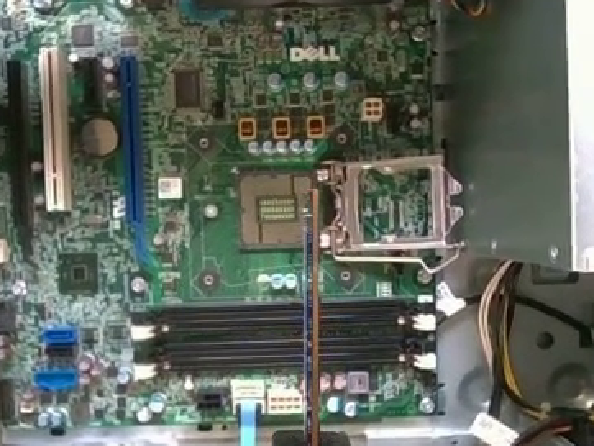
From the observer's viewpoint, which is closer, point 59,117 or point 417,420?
point 59,117

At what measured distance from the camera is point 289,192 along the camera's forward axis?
35.4 centimetres

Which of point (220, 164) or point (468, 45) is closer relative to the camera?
point (468, 45)

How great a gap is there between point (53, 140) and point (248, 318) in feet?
0.461

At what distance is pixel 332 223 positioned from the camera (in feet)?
1.154

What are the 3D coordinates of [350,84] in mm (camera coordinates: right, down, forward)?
(28, -75, 356)

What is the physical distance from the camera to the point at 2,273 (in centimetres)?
34.8

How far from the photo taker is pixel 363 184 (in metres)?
0.356

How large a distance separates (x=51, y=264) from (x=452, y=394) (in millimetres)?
237

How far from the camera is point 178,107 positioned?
13.81 inches

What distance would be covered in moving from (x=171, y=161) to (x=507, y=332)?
20.9cm

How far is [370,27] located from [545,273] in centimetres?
16.9

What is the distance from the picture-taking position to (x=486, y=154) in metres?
0.301

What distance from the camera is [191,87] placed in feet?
1.152

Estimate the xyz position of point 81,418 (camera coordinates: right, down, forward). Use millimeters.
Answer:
(-120, 109, 349)

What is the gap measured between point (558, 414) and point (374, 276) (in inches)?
4.50

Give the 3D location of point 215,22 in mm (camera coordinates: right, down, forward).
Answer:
(-44, -109, 355)

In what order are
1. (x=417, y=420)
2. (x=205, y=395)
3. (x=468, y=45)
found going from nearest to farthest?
(x=468, y=45) → (x=205, y=395) → (x=417, y=420)

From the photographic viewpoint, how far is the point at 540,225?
9.56 inches

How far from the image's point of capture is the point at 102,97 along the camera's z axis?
349 mm

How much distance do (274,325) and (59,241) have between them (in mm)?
127

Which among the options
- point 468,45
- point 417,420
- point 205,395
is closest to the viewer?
point 468,45
